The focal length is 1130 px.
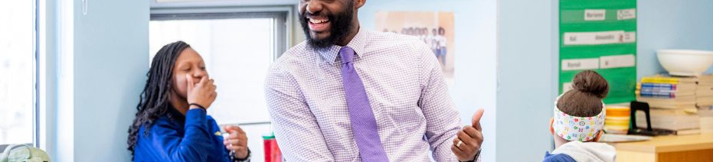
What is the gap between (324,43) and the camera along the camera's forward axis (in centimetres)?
321

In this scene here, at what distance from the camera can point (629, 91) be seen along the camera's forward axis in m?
5.90

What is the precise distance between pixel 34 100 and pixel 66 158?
0.26 metres

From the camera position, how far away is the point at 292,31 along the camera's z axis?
5.22 m

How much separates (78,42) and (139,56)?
0.29 m

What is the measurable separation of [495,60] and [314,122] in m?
1.85

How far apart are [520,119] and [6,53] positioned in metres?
2.28

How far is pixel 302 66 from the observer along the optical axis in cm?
331

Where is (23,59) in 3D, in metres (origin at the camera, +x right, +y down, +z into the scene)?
(-1.23, -0.08, 4.11)

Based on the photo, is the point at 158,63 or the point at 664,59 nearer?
the point at 158,63

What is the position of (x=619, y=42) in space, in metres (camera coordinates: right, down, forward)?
(1.33, -0.20, 5.81)

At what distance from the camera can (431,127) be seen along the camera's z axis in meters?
3.39

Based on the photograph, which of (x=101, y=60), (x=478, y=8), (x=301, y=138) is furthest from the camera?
(x=478, y=8)

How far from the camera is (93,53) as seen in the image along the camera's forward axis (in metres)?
4.05

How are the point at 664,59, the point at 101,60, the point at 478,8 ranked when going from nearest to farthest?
the point at 101,60 → the point at 478,8 → the point at 664,59

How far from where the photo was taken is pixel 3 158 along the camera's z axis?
354 cm

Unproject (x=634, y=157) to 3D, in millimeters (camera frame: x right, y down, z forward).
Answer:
(1310, 359, 5421)

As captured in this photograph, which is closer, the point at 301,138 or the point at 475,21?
the point at 301,138

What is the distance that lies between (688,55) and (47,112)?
3.40m

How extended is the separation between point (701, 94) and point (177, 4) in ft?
9.47

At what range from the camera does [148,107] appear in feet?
13.6

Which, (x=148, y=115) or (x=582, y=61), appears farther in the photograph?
(x=582, y=61)

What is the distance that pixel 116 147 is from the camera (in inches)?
163
